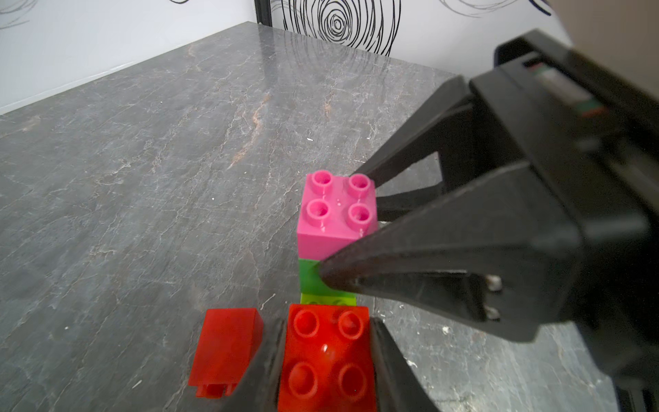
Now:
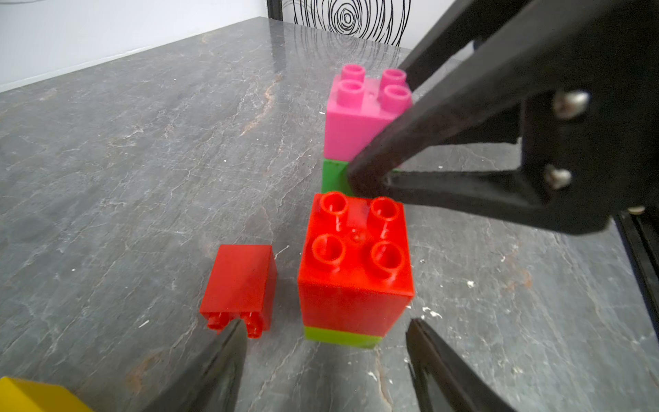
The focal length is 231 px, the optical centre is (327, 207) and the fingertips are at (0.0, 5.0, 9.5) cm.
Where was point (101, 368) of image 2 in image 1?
out of view
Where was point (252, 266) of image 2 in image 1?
[238, 334]
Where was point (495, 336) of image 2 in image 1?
[464, 385]
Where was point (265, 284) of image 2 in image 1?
[250, 352]
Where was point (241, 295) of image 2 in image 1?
[226, 366]
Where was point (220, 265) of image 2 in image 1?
[208, 334]
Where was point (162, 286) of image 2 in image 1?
[153, 343]
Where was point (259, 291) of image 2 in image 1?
[244, 361]
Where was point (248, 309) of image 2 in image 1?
[233, 381]
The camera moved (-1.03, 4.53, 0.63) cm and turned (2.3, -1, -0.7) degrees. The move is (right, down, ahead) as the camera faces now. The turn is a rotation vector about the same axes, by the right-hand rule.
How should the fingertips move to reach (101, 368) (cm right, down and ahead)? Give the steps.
Same point in image 1: out of view, so can't triangulate
Depth: about 12.6 cm
Right of the camera: about -12.4 cm
Down from the camera: about 8.2 cm
Offset = (right, down, depth) - fingertips = (-12.4, 8.2, 12.6) - (0.0, 5.0, 9.5) = (-12.4, 3.2, 3.1) cm
Is that point where the fingertips would close? no
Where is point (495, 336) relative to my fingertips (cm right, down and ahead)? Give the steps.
Same point in image 1: (464, 385)
Lens distortion: small
Without the rotation = (464, 385) rotated by (-2.3, 1, 0.7) degrees = (472, 404)
Shift in y = 404 - 336 = 68 px
Pixels from centre = 404 - 207 = 197 px
Depth = (focal length * move down - pixels from centre * move ahead) / shift = (231 * 4.53 - 197 * 0.63) / 68 = (1046.43 - 124.11) / 68 = 922.32 / 68 = 13.6 cm
Right of the camera: about 9.9 cm
Down from the camera: about 7.1 cm
Offset = (right, down, depth) - fingertips = (9.9, 7.1, 13.6) - (0.0, 5.0, 9.5) = (9.9, 2.1, 4.1) cm
Is that point where the fingertips would close? no
